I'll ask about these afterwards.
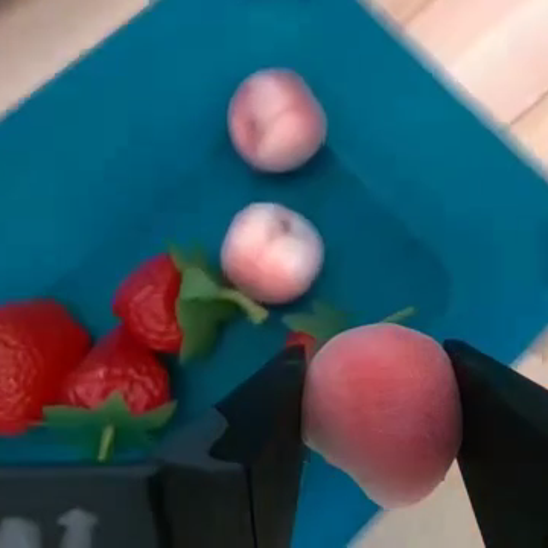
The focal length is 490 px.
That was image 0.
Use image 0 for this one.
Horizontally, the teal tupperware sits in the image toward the left.
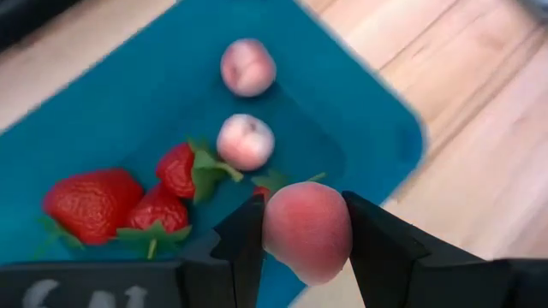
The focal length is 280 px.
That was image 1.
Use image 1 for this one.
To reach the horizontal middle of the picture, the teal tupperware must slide right.
